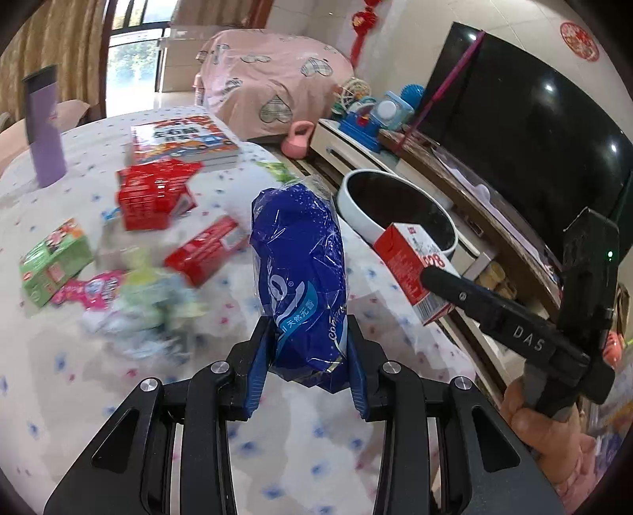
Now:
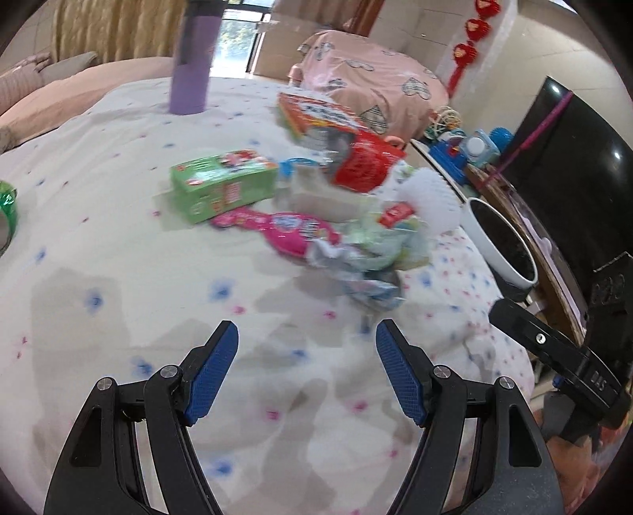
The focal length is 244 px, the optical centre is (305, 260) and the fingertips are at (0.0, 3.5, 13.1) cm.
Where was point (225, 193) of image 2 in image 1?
[50, 275]
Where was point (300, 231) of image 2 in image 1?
[102, 294]
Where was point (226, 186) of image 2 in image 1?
[48, 270]
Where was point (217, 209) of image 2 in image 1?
[52, 289]
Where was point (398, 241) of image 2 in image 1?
[156, 297]
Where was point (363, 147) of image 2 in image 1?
[129, 189]
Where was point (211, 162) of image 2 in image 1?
[42, 247]
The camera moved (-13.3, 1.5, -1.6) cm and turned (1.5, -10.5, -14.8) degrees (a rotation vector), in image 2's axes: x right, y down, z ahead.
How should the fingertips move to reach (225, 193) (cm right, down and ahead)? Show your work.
Match in image 1: (50, 275)
Lens distortion: too large to triangulate
Depth: about 17.8 cm
Right of the camera: about -6.2 cm
Down from the camera: about -5.2 cm
From the fingertips = (right, down, depth) - fingertips = (-6.2, -5.2, 17.8) - (0.0, 3.5, 13.1) = (-6.2, -8.7, 4.7) cm
Is that point where the fingertips would close? no
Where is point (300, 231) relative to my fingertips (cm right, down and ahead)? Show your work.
Match in image 1: (102, 294)
Lens distortion: too large to triangulate
Depth: about 18.8 cm
Right of the camera = (x - centre x) * depth / focal length = (300 - 305) * 18.8 / 244 = -0.4 cm
Down from the camera = (y - centre y) * depth / focal length = (231 - 260) * 18.8 / 244 = -2.2 cm
From the fingertips = (right, down, depth) - fingertips = (-0.4, -2.2, 18.8) - (0.0, 3.5, 13.1) = (-0.4, -5.7, 5.7) cm
Is that point where the fingertips would close? no
